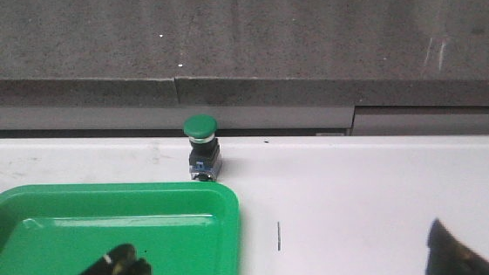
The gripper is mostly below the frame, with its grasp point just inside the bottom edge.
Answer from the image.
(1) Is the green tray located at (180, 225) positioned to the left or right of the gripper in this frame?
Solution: Left
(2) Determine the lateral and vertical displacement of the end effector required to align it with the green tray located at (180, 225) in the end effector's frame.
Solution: 10.9 cm left, then 16.5 cm down
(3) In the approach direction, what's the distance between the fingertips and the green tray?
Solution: 31.1 cm
